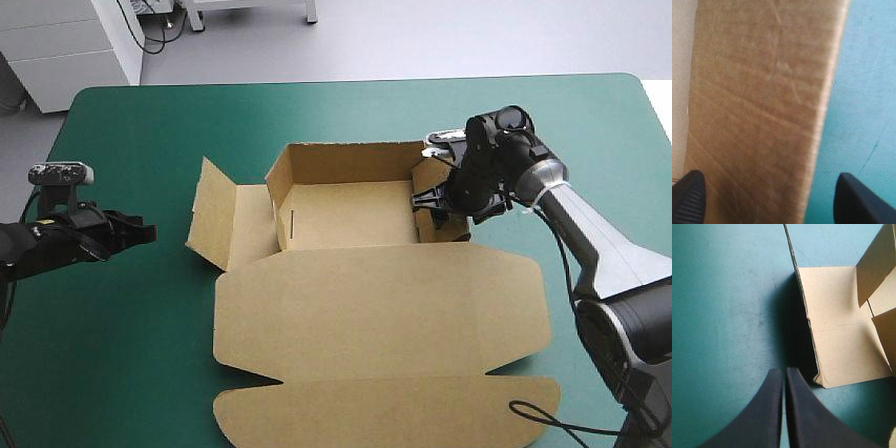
Question: how far from the teal-green cover located at (889, 99) are the gripper tips right now
Answer: roughly 10.4 cm

Question: Relative to the claw's center line in the wrist camera, how far up or down is the box located at (763, 99)?
Answer: up 4.4 cm

Question: Is the box located at (763, 99) left or right of the gripper, and by how much?
Answer: left 0.3 cm

Question: How far into the scene is the box located at (763, 99), counting from the camera?
Answer: roughly 10.2 cm

